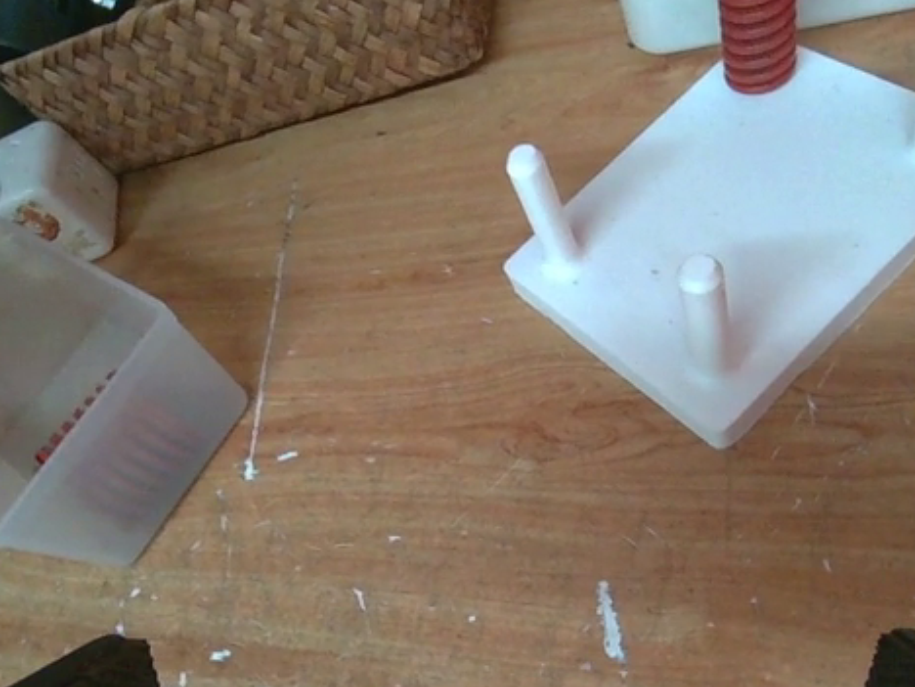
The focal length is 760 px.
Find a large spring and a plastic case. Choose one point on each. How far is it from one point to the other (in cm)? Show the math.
Large spring: at (755, 0), depth ≈ 28.2 cm
Plastic case: at (116, 390), depth ≈ 28.2 cm
Offset across the image ≈ 28.0 cm
Depth offset = 28.2 - 28.2 = 0.0 cm
Straight-line distance = √(offset across the image² + depth offset²) = √(28.0² + 0.0²) = 28.0 cm
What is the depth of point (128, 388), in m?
0.286
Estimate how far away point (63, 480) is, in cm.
27.9
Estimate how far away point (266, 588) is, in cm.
30.5
